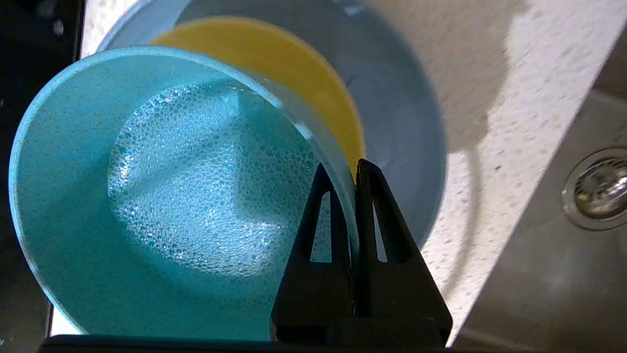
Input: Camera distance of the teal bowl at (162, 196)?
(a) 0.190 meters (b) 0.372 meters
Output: a
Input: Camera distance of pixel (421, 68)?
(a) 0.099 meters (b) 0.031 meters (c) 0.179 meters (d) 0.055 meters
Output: c
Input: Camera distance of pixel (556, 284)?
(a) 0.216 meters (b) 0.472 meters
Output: b
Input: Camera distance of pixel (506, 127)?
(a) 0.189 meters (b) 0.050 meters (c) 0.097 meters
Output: a
